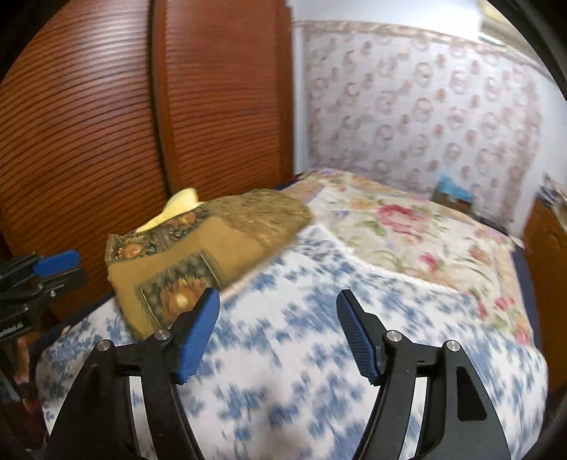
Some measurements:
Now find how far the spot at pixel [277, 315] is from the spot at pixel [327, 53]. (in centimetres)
Estimated: 213.0 cm.

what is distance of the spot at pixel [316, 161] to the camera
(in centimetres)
Depth: 210.9 cm.

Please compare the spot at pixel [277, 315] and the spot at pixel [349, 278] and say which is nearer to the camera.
The spot at pixel [277, 315] is closer.

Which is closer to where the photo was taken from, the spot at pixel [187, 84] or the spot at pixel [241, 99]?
The closer one is the spot at pixel [187, 84].

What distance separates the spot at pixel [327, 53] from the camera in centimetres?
143.1 cm, roughly.

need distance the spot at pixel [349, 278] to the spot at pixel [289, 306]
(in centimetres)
Approximately 9.7 cm.

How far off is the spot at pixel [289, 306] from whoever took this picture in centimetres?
About 26.0 cm.

